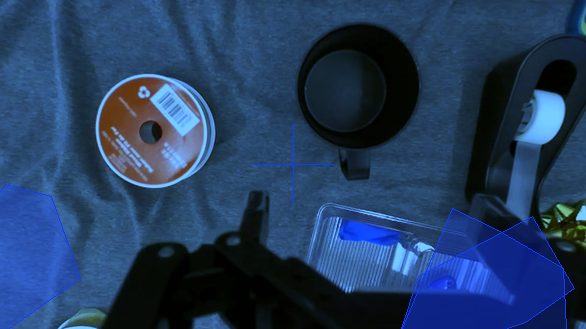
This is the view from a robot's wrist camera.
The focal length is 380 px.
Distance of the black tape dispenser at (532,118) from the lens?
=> 29 centimetres
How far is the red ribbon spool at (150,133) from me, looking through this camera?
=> 33 centimetres
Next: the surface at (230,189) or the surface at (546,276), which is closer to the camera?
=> the surface at (546,276)
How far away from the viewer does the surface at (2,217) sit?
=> 38 centimetres
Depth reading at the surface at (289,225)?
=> 37 centimetres
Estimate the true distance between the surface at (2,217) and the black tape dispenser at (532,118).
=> 49 centimetres
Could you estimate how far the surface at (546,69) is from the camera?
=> 29 centimetres
